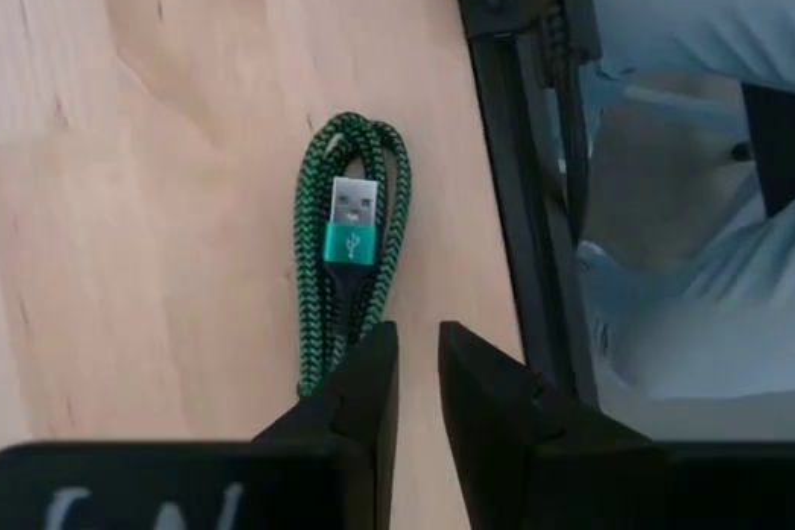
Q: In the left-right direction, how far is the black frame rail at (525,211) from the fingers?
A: right: 35 mm
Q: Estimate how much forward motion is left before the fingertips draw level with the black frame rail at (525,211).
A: 51 mm
